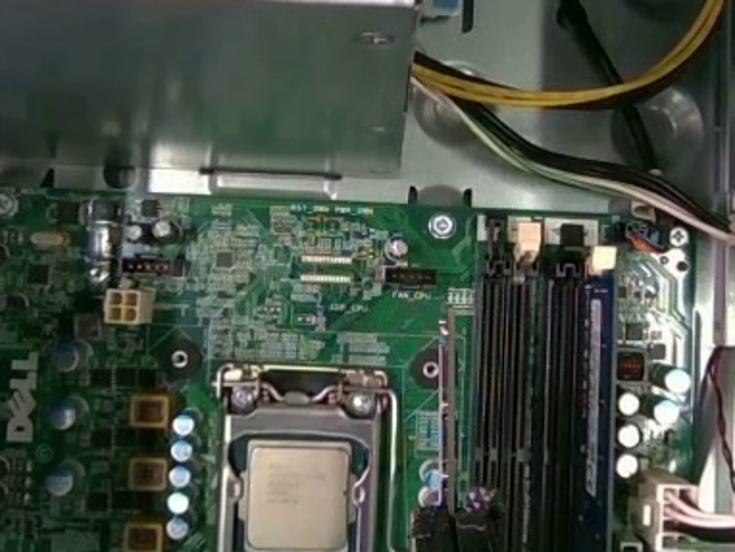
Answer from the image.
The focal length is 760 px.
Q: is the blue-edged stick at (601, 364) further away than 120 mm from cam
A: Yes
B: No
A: A
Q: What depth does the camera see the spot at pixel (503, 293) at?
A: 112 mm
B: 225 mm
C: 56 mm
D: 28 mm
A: B
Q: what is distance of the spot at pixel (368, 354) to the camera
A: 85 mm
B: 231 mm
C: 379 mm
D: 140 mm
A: B
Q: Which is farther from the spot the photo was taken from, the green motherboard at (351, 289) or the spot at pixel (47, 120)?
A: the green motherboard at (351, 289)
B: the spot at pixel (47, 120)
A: A
